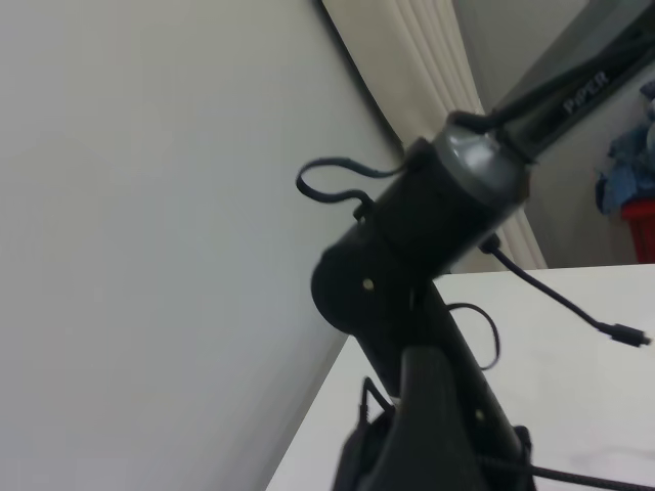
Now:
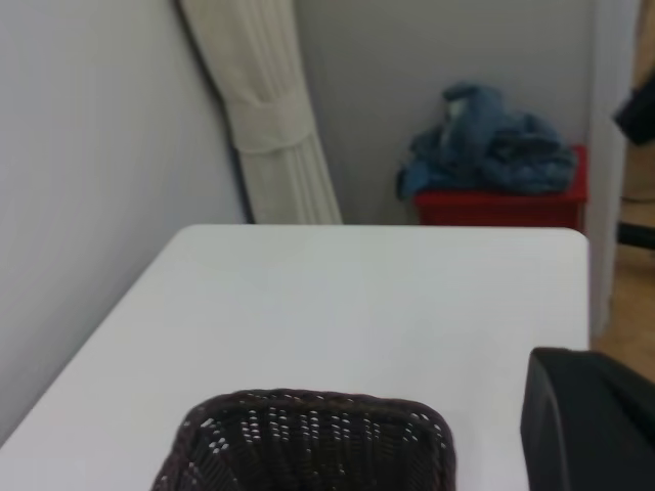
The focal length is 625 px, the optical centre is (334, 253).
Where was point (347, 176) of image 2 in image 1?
[535, 193]
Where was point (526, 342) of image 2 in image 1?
out of view
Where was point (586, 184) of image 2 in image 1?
out of view
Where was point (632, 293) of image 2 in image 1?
out of view
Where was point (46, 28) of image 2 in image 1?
[237, 118]
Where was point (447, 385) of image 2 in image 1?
out of view
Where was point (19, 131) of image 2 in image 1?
[227, 221]
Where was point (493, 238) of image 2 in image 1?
out of view
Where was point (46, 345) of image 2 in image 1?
[271, 419]
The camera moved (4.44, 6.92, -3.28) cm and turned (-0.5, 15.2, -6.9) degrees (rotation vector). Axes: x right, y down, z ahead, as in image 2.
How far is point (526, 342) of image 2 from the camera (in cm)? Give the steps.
Same point in image 1: out of view, so can't triangulate
Depth by eye ≈ 67.1 cm
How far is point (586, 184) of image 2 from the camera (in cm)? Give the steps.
Same point in image 1: out of view, so can't triangulate
Depth by eye ≈ 116.5 cm
